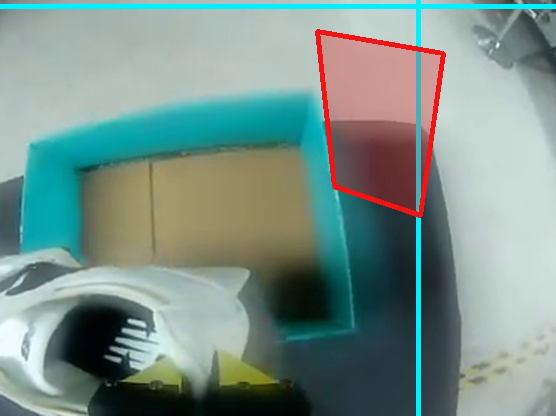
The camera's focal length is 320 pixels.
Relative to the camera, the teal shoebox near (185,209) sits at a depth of 0.48 m.
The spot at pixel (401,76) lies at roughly 1.47 m from the camera.
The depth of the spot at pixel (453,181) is 1.34 m.
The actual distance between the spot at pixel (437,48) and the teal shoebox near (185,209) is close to 1.84 m.
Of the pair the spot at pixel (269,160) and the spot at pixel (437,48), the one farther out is the spot at pixel (437,48).
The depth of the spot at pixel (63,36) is 1.50 m.
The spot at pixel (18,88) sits 1.41 m from the camera.
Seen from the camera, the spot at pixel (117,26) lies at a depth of 1.50 m.
